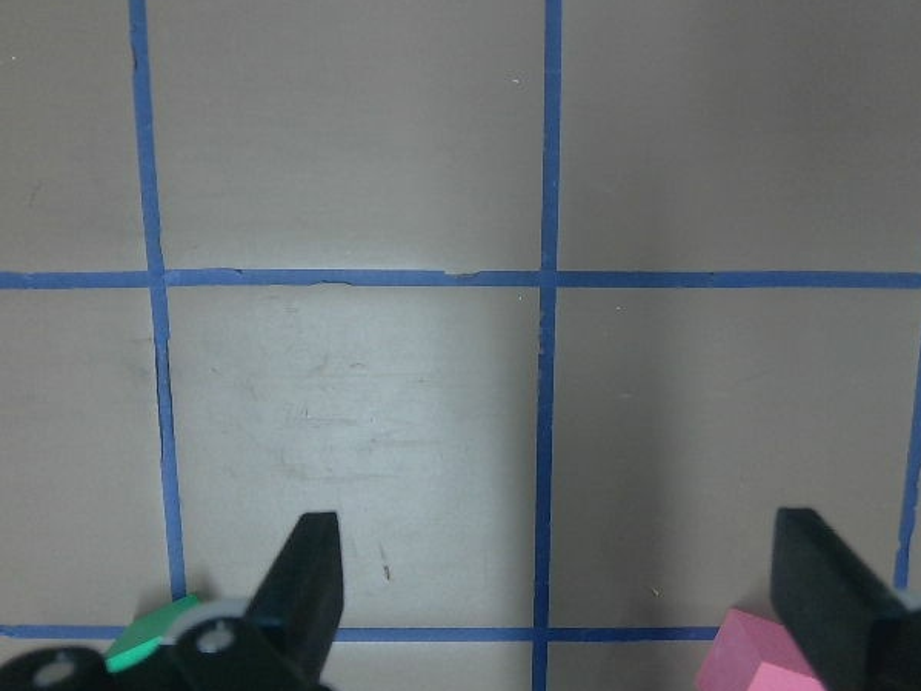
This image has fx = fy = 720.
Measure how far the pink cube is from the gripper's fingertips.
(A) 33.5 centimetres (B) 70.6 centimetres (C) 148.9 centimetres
A
